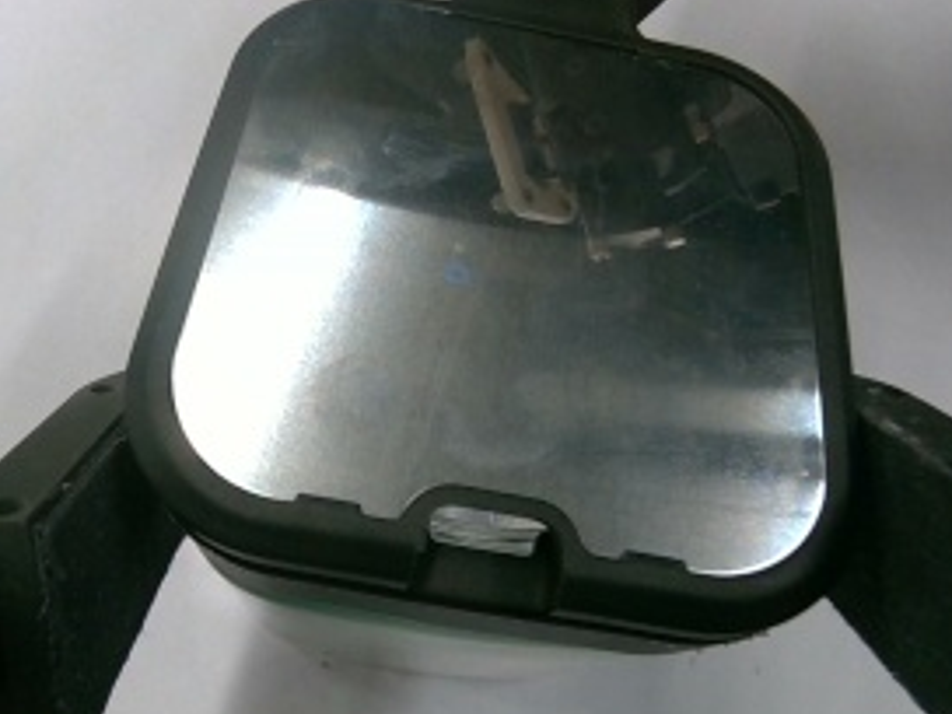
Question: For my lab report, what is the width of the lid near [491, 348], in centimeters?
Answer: 6.9

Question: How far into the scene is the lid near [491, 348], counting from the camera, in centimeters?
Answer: 7.4

